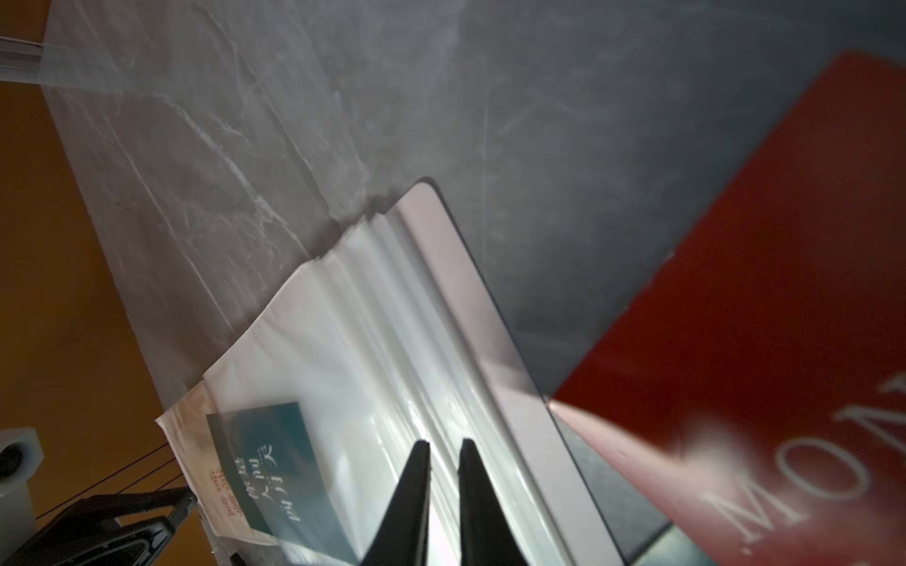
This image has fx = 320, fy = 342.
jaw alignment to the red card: 65 mm to the right, 34 mm up
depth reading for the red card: 71 mm
